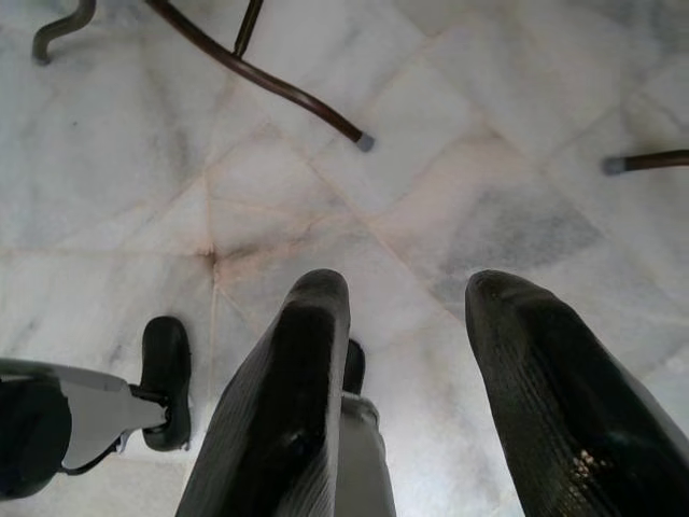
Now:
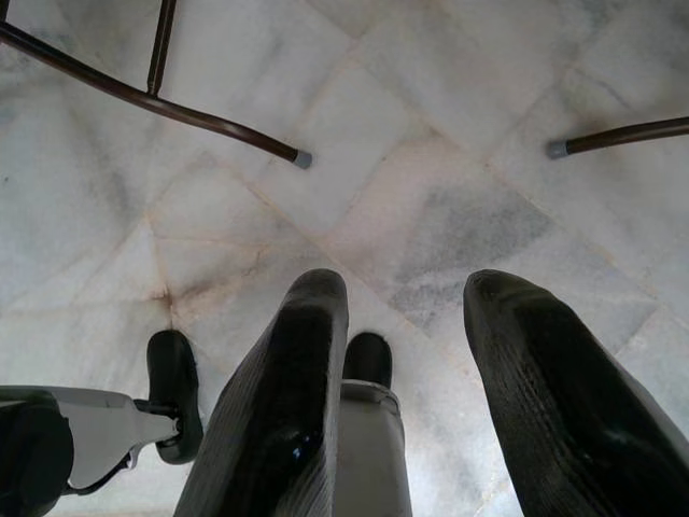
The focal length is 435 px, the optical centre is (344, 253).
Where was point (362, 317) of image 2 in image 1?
[402, 301]
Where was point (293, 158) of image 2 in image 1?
[356, 139]
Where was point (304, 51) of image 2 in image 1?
[378, 42]
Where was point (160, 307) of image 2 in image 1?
[204, 264]
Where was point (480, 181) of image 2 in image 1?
[534, 186]
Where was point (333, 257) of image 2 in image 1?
[380, 239]
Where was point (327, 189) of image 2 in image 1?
[384, 173]
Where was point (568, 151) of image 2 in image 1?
[624, 169]
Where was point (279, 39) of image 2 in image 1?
[356, 28]
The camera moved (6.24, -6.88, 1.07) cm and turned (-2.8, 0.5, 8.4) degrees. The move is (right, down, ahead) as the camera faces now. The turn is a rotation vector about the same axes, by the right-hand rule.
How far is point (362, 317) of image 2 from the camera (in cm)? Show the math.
Same point in image 1: (402, 301)
Lens distortion: small
Corrected for the turn = (402, 301) rotated by (2.8, -0.5, -8.4) degrees = (403, 271)
Disparity in y = 271 - 317 = -46 px
Pixels from centre = 271 - 253 = 18 px
Depth = (focal length × move down - pixels from centre × move ahead) / disparity = (435 × (-6.88) - 18 × 1.07) / (-46) = (-2992.8 - 19.26) / (-46) = -3012.06 / (-46) = 65.5 cm
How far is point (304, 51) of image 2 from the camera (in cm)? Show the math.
Same point in image 1: (378, 42)
Lens distortion: small
Corrected for the turn = (378, 42) rotated by (2.8, -0.5, -8.4) degrees = (341, 13)
Disparity in y = 13 - 51 = -38 px
Pixels from centre = 13 - 253 = -240 px
Depth = (focal length × move down - pixels from centre × move ahead) / disparity = (435 × (-6.88) - (-240) × 1.07) / (-38) = (-2992.8 - (-256.8)) / (-38) = -2736 / (-38) = 72.0 cm
